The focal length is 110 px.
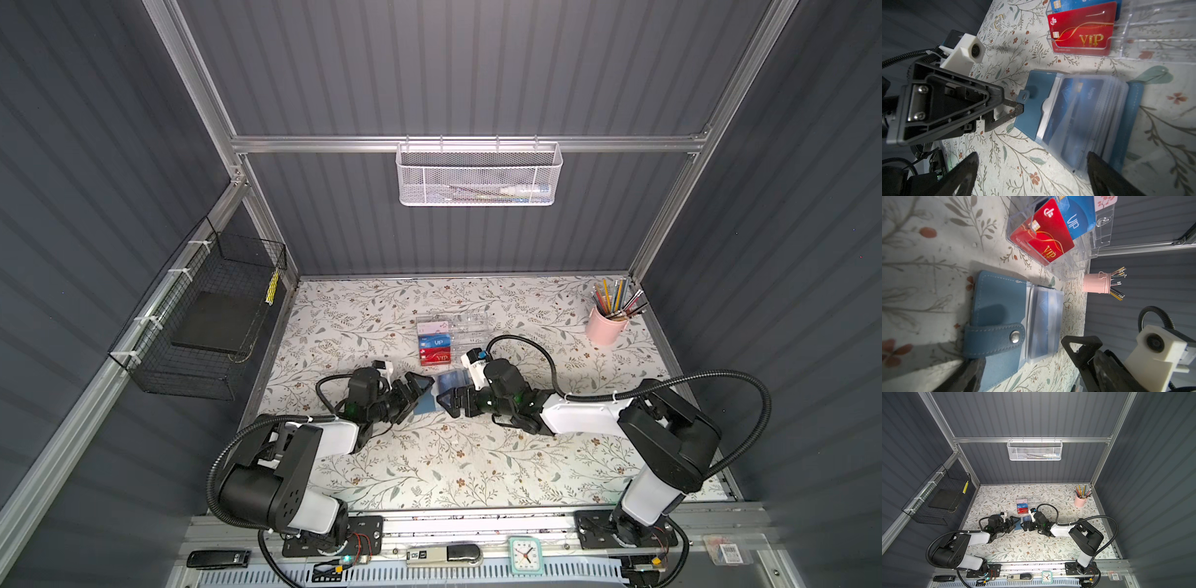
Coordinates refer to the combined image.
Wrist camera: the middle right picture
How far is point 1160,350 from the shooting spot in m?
0.132

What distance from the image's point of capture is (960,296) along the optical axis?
83mm

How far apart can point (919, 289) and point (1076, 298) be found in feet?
1.405

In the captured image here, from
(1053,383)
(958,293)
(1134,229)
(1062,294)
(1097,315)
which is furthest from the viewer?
(1097,315)

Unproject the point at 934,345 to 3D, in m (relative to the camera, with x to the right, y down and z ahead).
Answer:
(-0.068, 0.032, 0.072)

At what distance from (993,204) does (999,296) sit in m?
0.079

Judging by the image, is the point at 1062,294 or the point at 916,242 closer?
the point at 916,242

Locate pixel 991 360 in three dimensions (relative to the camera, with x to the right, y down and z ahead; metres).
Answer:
(-0.042, 0.054, 0.097)

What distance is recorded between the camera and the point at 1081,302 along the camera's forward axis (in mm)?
547

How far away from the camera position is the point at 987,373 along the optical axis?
0.318ft

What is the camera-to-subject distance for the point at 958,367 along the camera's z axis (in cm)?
8.5

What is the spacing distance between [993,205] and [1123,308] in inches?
31.38

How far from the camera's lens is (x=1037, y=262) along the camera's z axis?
17.2 cm

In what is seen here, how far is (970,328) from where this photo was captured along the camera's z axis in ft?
0.260

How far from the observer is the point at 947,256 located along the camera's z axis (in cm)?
7.4

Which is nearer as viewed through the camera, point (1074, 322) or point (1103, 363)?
point (1103, 363)

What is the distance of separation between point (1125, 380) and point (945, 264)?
0.428 feet
